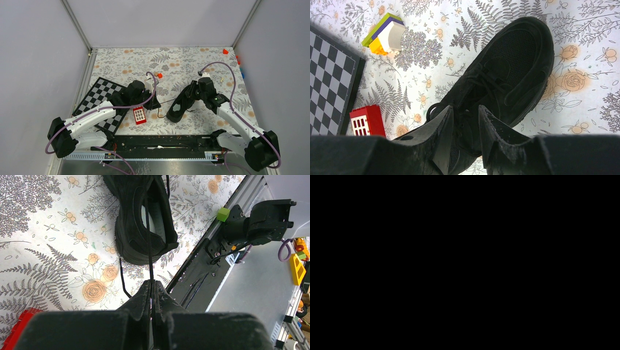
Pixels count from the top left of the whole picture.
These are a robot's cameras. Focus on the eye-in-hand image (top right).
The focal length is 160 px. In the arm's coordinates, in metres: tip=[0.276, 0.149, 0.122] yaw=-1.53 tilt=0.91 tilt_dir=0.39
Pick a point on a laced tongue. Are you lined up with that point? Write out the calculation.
Laced tongue: pixel (486, 85)
Where the gripper would land if it went straight down: (478, 103)
Offset right in the image: about 0.008 m
Offset up in the image: about 0.022 m
Image right, in the arm's axes = (cos(yaw), sin(yaw)) = (cos(-1.53), sin(-1.53)) = (0.041, -0.999)
Image up, in the arm's axes = (-sin(yaw), cos(yaw)) = (0.999, 0.041)
Move = offset right * image right + offset up * image up = 0.008 * (0.041, -0.999) + 0.022 * (0.999, 0.041) = (0.022, -0.007) m
Goal = tip + move = (0.276, 0.149) + (0.022, -0.007) = (0.298, 0.142) m
Distance to move = sqrt(0.022^2 + (-0.007)^2) = 0.023 m
Lined up (within 0.02 m)? 0.023 >= 0.02, so no
